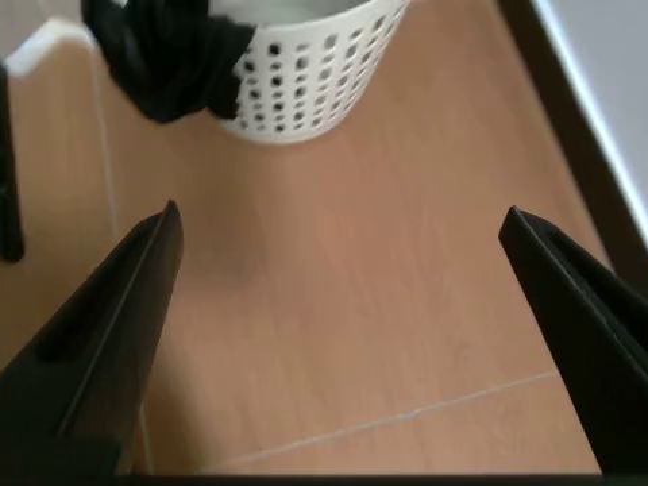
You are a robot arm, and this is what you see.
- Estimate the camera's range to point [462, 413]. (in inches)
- 27.7 inches
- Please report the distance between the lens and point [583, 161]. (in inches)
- 31.9 inches
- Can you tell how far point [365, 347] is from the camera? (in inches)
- 28.5 inches
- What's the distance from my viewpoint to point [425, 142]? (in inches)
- 33.1 inches
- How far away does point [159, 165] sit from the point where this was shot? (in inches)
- 31.3 inches
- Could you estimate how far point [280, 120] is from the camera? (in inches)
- 27.4 inches
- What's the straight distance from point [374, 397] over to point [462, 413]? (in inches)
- 5.5 inches
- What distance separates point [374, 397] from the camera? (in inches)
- 27.6 inches
